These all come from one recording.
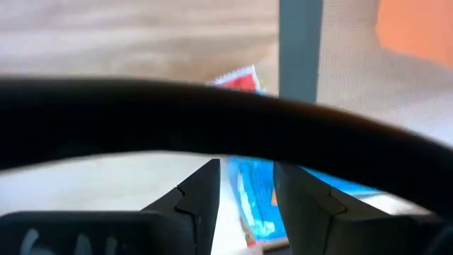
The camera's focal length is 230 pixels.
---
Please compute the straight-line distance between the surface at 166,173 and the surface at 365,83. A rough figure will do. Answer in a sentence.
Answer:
The actual distance between the surface at 166,173 and the surface at 365,83 is close to 0.15 meters.
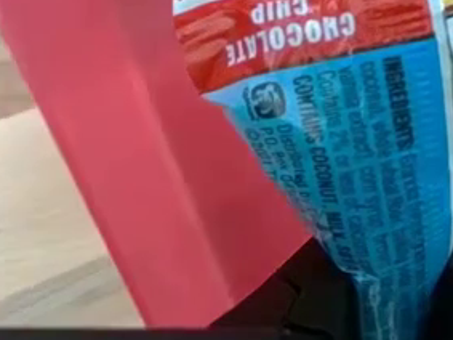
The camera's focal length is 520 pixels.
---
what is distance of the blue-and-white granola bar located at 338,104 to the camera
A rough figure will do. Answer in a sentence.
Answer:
The scene depth at the blue-and-white granola bar located at 338,104 is 0.06 meters.
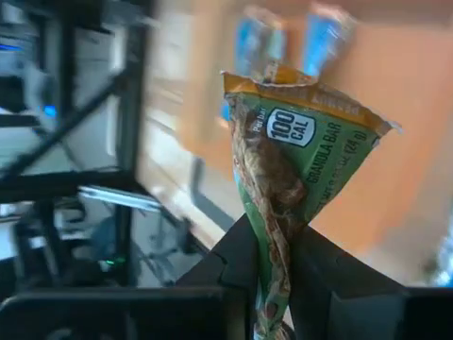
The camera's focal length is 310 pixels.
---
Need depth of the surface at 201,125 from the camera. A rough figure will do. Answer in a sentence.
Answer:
From the look of it, the surface at 201,125 is 0.44 meters from the camera.
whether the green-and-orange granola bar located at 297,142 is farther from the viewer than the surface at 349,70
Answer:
no
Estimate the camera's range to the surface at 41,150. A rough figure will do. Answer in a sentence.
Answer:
From where the picture was taken, the surface at 41,150 is about 0.51 meters away.
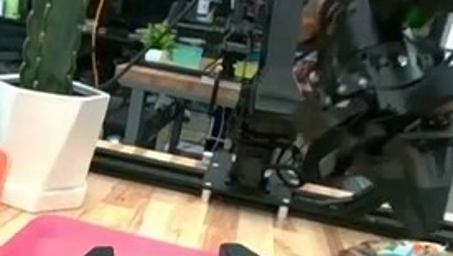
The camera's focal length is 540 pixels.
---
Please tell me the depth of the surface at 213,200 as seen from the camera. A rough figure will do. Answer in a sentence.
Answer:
From where the picture was taken, the surface at 213,200 is about 0.83 meters away.
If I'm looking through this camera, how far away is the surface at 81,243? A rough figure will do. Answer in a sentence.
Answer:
From the look of it, the surface at 81,243 is 0.45 meters from the camera.
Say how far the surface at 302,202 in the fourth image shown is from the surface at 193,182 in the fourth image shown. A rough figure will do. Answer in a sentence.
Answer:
The actual distance between the surface at 302,202 in the fourth image shown and the surface at 193,182 in the fourth image shown is close to 0.16 meters.
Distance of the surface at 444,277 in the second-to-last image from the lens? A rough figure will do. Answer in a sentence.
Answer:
Along the camera's viewing axis, the surface at 444,277 in the second-to-last image is 0.20 meters out.
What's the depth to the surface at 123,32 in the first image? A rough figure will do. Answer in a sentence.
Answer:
The z-distance from the camera to the surface at 123,32 in the first image is 0.12 meters.
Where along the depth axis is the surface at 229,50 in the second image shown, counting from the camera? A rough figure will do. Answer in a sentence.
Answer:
The scene depth at the surface at 229,50 in the second image shown is 0.07 meters.
